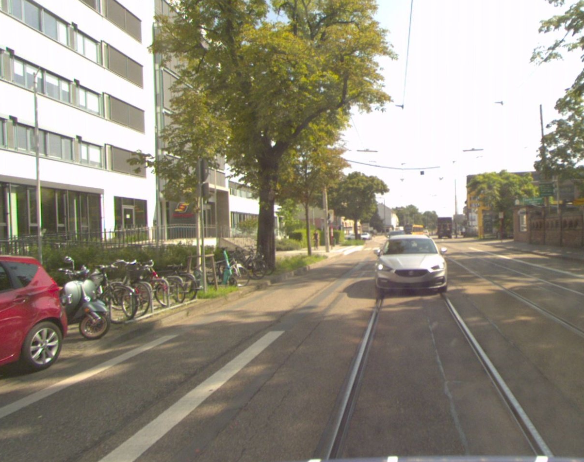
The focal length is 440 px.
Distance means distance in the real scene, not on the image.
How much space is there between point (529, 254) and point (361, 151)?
608 inches

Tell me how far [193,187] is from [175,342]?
5.99m

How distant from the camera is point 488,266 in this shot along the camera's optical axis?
1742 centimetres

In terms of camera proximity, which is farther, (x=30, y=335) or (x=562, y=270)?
(x=562, y=270)

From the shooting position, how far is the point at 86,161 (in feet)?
96.8

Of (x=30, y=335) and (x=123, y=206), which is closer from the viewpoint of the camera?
(x=30, y=335)

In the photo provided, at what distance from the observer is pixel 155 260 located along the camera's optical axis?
19.8 meters

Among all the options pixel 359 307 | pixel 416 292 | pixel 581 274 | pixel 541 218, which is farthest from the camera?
pixel 541 218

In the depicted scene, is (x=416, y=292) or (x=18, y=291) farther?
(x=416, y=292)

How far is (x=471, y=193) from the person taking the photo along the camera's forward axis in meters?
62.1

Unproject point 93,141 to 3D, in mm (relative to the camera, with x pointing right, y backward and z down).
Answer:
(-10686, -28486, -5023)

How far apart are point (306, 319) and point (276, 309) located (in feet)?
5.37

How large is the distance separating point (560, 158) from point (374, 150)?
13.8 metres

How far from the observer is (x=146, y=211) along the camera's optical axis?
1314 inches

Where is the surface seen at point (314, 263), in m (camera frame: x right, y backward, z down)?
(1.42, -23.38, 1.72)

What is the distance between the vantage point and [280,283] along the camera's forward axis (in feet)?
54.3

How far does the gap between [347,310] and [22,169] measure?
65.8 feet

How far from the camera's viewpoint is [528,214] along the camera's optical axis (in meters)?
36.8

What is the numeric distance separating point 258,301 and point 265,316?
2505 millimetres

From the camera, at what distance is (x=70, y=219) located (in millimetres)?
27273

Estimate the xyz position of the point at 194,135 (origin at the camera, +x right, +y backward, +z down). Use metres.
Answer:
(-2.24, -11.95, -2.37)

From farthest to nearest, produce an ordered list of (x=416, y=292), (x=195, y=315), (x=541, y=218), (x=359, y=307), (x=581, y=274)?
(x=541, y=218)
(x=581, y=274)
(x=416, y=292)
(x=195, y=315)
(x=359, y=307)

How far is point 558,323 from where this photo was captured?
6.62 metres
